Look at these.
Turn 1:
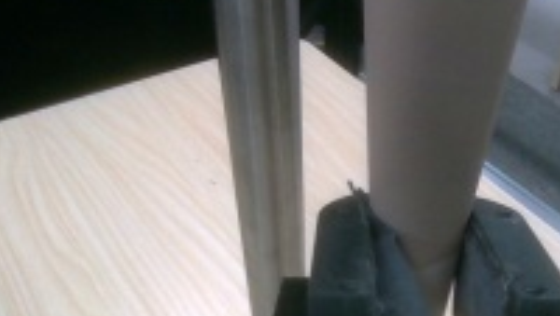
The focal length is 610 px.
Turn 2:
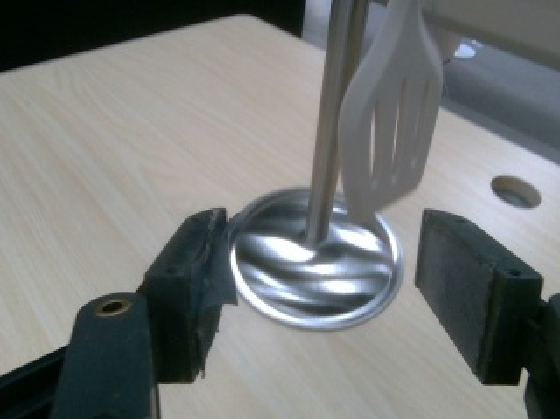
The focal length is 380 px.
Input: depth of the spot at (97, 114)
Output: About 443mm from the camera.
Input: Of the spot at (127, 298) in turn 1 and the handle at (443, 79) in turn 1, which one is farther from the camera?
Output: Probably the spot at (127, 298) in turn 1.
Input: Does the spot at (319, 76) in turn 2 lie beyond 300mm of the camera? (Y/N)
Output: Y
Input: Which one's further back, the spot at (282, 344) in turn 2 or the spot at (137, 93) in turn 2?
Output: Looks like the spot at (137, 93) in turn 2.
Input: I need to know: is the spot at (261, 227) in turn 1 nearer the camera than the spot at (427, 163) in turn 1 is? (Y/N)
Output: N
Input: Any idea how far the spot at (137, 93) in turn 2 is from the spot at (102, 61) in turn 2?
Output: It's about 105mm.
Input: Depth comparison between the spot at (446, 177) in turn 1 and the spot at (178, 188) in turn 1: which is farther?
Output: the spot at (178, 188) in turn 1
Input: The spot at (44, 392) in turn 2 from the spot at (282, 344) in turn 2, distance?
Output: Just about 213mm.
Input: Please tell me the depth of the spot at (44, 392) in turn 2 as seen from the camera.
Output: The spot at (44, 392) in turn 2 sits about 63mm away.
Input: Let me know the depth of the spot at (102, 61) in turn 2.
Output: Around 532mm.
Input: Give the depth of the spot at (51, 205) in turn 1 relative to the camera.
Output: Close to 525mm.
